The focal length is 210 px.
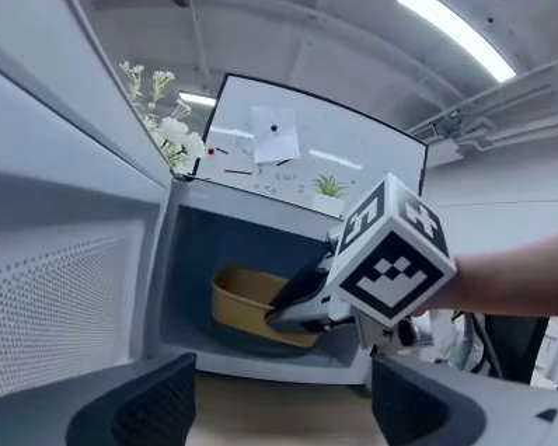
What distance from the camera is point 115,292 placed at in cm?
14.0

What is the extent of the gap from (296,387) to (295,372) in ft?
0.12

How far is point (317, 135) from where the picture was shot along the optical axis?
1.03m

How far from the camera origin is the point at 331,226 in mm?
256

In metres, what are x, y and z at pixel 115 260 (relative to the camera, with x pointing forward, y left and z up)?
(0.136, 0.123, -0.024)

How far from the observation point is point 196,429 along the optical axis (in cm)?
15.1

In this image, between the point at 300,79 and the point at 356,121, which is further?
the point at 300,79

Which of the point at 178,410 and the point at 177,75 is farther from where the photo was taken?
the point at 177,75

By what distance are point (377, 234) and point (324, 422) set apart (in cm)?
25.8

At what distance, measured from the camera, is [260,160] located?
99.5cm

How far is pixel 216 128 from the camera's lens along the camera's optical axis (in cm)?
98.1

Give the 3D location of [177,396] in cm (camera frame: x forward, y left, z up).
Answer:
(5.4, 3.6, -5.8)

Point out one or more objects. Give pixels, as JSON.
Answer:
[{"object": "container", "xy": [247, 306]}]

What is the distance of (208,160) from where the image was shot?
0.97 meters

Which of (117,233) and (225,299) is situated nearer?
(117,233)

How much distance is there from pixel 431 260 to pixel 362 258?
0.147 ft

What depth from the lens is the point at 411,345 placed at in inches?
6.86

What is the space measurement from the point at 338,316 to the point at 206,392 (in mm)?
206
